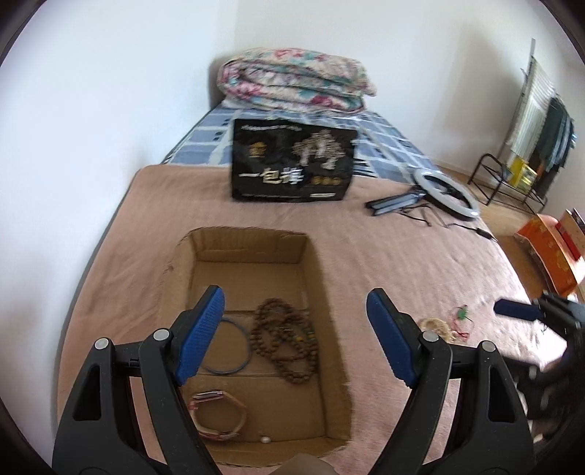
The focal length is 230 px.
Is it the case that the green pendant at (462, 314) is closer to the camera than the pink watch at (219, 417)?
No

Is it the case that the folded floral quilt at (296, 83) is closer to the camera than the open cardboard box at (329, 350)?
No

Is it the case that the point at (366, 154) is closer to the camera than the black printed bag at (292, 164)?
No

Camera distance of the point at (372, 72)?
About 116.8 cm

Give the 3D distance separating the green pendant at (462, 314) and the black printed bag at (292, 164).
About 40.2 cm

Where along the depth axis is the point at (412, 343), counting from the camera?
About 6.6 cm

